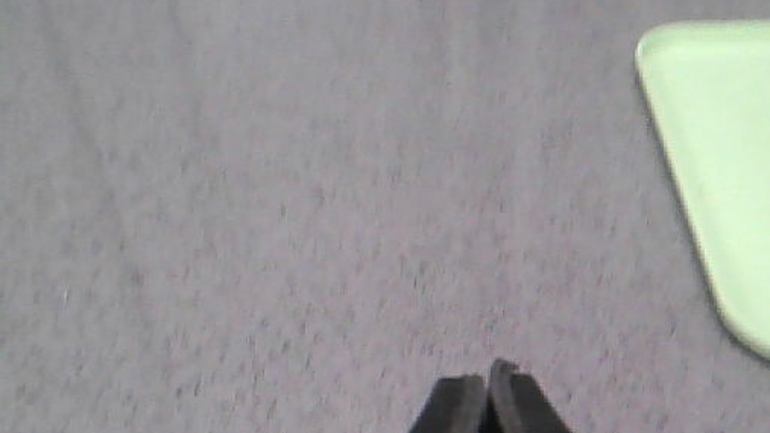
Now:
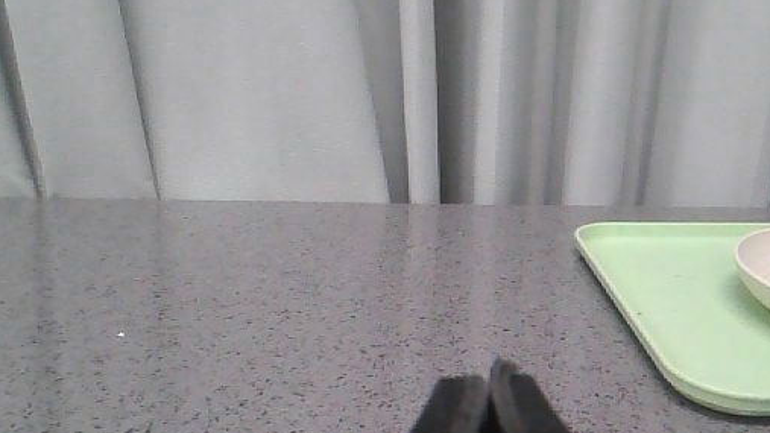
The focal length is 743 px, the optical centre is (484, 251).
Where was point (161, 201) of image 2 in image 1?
out of view
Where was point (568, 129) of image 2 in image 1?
out of view
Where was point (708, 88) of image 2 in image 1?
out of view
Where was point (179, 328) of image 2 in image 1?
[213, 223]
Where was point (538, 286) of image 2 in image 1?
[590, 141]
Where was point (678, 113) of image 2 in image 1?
out of view
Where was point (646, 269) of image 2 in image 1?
[714, 108]
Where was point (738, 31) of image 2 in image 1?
out of view
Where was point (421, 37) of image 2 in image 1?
out of view
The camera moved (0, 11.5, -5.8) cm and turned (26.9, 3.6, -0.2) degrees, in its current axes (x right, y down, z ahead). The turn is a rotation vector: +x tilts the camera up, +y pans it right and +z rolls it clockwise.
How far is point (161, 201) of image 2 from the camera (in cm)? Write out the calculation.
Same point in image 1: out of view, so can't triangulate
Depth: about 63.1 cm
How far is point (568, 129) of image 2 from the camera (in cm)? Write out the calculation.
Same point in image 1: out of view, so can't triangulate
Depth: about 64.7 cm
